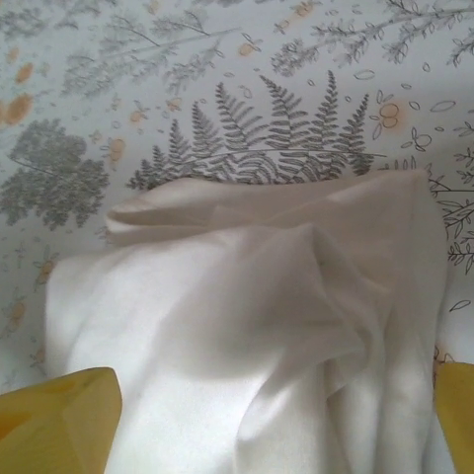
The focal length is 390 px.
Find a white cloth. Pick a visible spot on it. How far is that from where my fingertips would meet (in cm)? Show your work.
Where the fingertips would meet: pixel (278, 383), depth: about 9.3 cm
White cloth: pixel (261, 316), depth: about 13.8 cm
Ahead = object depth - fingertip depth = 13.8 - 9.3 = 4.5 cm
Right of the fingertips: about -0.6 cm
Down from the fingertips: about -0.7 cm
Straight-line distance = sqrt(ahead^2 + right^2 + down^2) = sqrt(4.5^2 + (-0.6)^2 + (-0.7)^2) = 4.6 cm
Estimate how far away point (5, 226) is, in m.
0.296
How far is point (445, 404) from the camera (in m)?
0.089
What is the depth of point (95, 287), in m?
0.164
